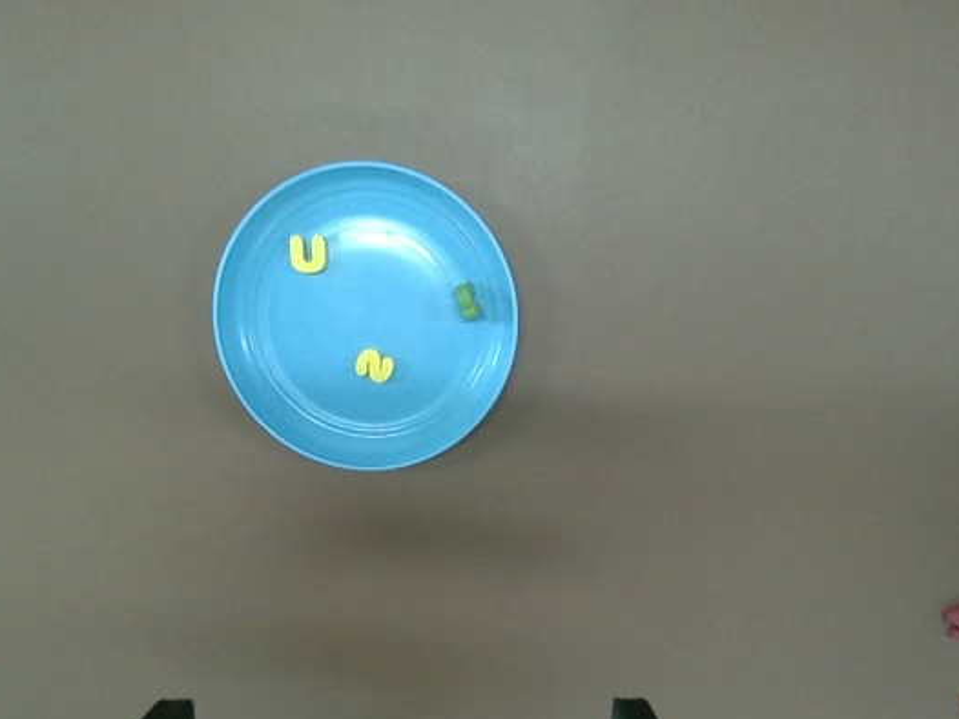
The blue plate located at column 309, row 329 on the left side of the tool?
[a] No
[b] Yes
b

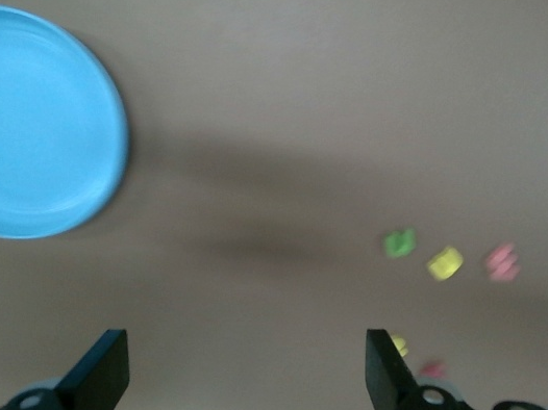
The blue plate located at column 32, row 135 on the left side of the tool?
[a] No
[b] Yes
b

